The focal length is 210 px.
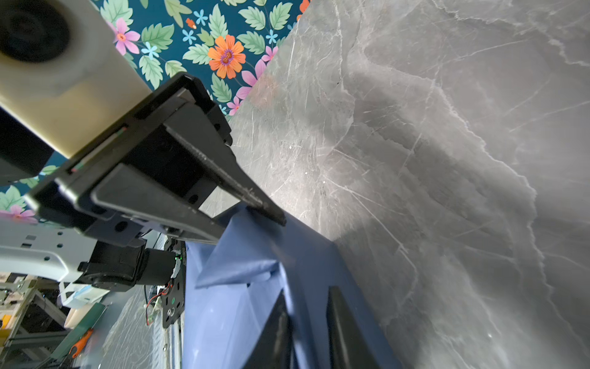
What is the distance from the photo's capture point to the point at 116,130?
4.43 inches

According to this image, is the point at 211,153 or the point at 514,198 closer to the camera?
the point at 211,153

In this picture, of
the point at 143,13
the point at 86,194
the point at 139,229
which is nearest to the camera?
the point at 86,194

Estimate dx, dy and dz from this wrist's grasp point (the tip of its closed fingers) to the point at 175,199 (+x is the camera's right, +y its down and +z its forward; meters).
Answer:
(-0.066, -0.041, 0.009)

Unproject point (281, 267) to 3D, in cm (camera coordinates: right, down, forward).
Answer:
(-1.2, 3.6, 9.0)

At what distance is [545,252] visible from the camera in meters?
0.141

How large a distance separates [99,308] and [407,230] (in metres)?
0.890

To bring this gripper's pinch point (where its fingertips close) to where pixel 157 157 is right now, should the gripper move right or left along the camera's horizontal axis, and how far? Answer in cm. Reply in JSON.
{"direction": "left", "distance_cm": 8.7}

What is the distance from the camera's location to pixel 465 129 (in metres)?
0.201

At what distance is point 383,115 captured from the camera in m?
0.267

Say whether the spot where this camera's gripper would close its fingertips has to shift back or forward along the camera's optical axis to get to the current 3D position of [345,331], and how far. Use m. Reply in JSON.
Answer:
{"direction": "back", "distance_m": 0.025}

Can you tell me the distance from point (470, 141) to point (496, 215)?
0.223 feet

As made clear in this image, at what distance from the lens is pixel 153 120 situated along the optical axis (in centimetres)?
11.6

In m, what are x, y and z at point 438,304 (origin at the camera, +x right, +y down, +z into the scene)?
(0.105, 0.095, 0.166)

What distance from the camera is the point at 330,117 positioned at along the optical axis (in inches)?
12.84

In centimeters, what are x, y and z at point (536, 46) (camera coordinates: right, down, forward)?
(21.0, -11.5, 18.9)

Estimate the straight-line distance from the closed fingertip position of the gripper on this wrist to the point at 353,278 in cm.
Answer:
13.6

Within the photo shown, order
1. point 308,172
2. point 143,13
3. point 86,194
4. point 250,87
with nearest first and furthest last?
1. point 86,194
2. point 308,172
3. point 143,13
4. point 250,87

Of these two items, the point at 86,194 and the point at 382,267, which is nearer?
the point at 86,194

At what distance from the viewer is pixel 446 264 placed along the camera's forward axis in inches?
6.76

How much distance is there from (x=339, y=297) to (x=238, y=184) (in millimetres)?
72

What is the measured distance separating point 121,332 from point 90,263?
31.1 centimetres

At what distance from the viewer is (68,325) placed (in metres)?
0.582

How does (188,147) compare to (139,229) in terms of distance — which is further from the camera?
(139,229)

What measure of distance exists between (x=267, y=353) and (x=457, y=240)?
177 millimetres

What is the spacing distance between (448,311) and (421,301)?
1.9cm

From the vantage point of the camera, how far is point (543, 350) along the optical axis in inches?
5.02
